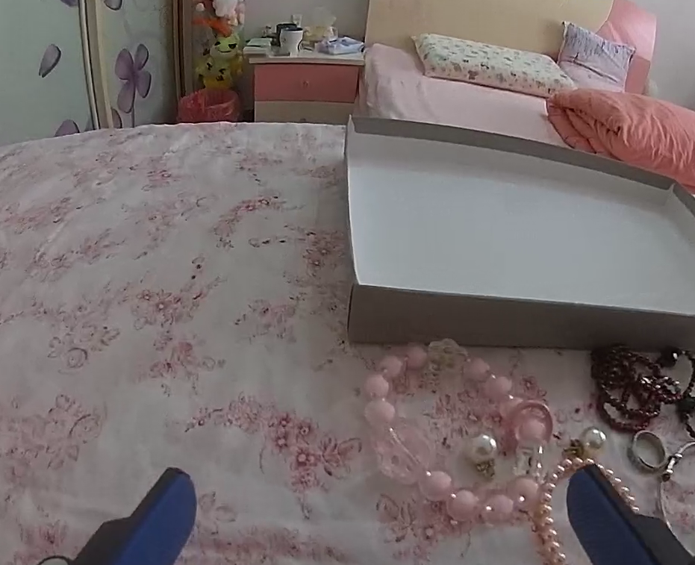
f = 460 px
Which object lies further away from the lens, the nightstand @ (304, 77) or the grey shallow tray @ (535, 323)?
The nightstand
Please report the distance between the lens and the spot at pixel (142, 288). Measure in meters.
0.233 meters
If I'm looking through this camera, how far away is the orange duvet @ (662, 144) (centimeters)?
100.1 centimeters
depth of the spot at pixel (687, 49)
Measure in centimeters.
184.8 centimeters
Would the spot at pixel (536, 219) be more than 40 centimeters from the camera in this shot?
Nope
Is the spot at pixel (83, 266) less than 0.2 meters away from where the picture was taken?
Nope
